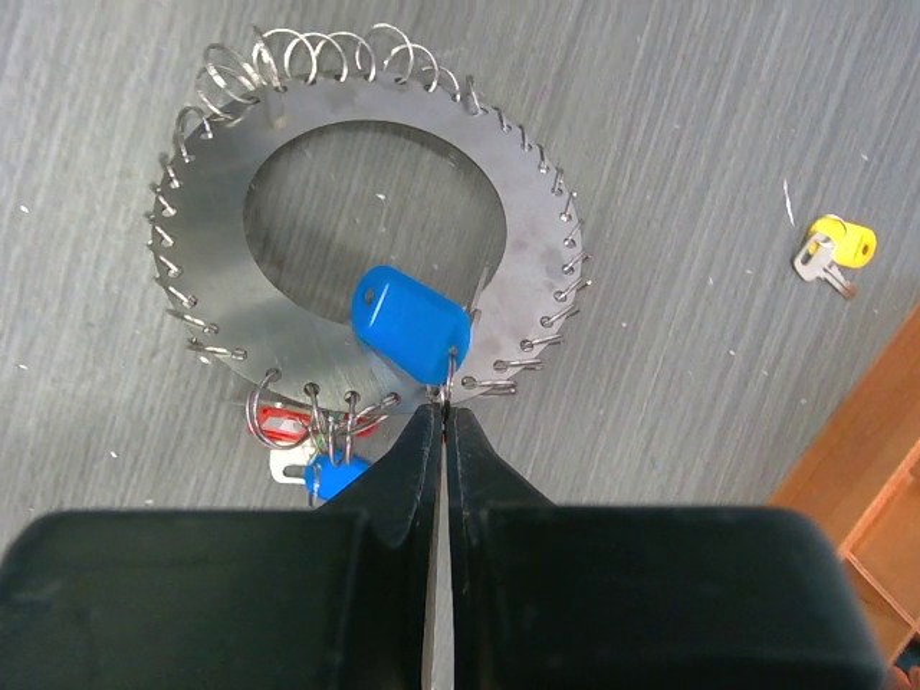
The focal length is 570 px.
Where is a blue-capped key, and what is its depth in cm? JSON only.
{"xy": [400, 316], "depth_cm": 14.3}
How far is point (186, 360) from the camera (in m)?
0.218
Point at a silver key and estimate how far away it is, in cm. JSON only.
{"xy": [810, 265], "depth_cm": 30.2}
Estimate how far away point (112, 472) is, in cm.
21.7
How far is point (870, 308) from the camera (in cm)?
32.5
